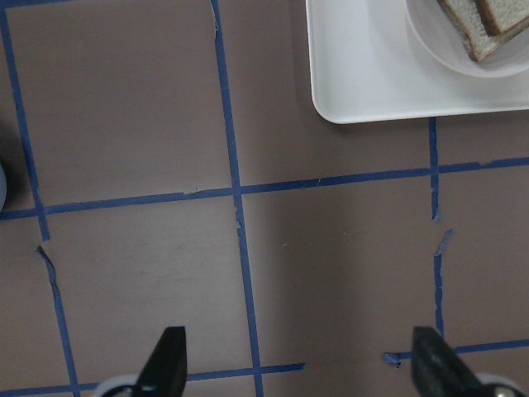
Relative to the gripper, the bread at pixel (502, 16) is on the right.
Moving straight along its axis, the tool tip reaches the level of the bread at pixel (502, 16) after 27.1 centimetres.
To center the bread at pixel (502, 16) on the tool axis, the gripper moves 24.0 centimetres to the right and 22.7 centimetres up.
